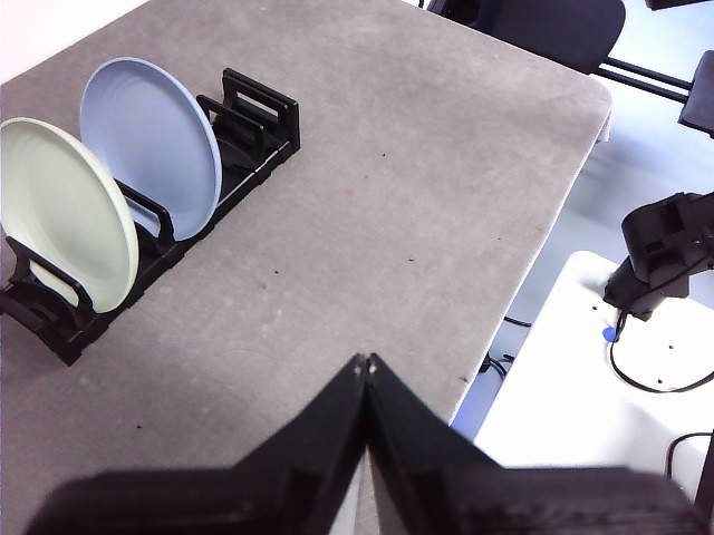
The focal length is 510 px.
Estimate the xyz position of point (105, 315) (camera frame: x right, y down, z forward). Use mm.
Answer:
(-274, 51, 537)

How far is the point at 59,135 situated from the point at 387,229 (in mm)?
366

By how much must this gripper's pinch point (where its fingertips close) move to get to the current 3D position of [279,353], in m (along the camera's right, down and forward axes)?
(-0.092, 0.065, 0.408)

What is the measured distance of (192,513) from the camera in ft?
0.170

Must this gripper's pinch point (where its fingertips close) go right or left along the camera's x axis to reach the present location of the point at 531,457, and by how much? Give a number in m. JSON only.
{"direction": "right", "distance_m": 0.165}

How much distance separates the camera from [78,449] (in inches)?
18.75

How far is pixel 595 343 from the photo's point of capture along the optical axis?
579 mm

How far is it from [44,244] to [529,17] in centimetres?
148.7

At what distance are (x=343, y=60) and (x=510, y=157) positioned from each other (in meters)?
0.326

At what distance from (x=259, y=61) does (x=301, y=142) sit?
198 millimetres

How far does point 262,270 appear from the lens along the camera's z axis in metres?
0.602

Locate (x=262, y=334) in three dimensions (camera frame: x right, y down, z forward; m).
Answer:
(-0.112, 0.073, 0.553)

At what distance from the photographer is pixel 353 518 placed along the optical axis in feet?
0.356

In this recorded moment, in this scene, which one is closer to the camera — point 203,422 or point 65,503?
point 65,503

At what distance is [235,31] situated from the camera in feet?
2.845

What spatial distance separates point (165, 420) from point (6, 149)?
307 mm

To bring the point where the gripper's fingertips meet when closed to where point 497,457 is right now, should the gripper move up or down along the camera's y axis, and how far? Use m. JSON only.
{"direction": "down", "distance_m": 0.161}

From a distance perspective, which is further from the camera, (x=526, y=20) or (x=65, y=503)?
(x=526, y=20)

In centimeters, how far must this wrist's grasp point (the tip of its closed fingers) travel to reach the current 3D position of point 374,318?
44.4

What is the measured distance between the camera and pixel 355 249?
629 mm

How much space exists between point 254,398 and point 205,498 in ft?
1.577

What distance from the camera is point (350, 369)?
0.119m

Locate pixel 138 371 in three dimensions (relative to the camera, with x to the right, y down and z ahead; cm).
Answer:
(-23.2, 10.6, 52.2)

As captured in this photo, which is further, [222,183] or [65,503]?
[222,183]

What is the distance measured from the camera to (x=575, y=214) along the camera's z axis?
1.673 metres

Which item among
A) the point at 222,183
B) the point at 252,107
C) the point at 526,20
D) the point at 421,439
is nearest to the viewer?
the point at 421,439

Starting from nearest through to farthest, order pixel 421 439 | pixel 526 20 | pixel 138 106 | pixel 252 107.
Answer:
1. pixel 421 439
2. pixel 138 106
3. pixel 252 107
4. pixel 526 20
